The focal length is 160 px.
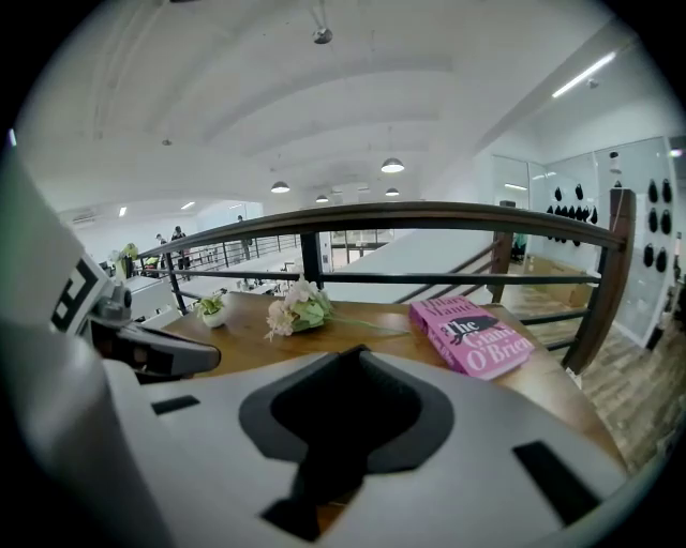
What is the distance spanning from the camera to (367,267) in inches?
76.33

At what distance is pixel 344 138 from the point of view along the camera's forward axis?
337.7cm

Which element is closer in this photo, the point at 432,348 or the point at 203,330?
the point at 432,348

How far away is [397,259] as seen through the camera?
185.1 cm

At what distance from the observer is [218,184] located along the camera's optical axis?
10.381 feet

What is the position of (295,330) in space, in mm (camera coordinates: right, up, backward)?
(-116, -126, -326)

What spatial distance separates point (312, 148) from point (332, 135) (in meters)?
0.678

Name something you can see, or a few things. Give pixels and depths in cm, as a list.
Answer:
- dark railing (429, 213): 41.3 cm
- pink book (472, 332): 24.9 cm

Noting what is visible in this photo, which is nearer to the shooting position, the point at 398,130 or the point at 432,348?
the point at 432,348

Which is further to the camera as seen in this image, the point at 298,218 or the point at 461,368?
the point at 298,218

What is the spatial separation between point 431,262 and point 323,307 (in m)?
1.759

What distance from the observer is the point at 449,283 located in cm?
48.1

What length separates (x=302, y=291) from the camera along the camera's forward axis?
13.54 inches

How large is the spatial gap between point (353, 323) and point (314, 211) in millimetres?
362

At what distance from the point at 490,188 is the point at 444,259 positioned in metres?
1.774

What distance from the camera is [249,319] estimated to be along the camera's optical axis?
0.402 m

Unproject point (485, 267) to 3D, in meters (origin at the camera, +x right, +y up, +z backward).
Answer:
(1.675, 0.061, -1.637)

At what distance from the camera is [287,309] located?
32.9 centimetres
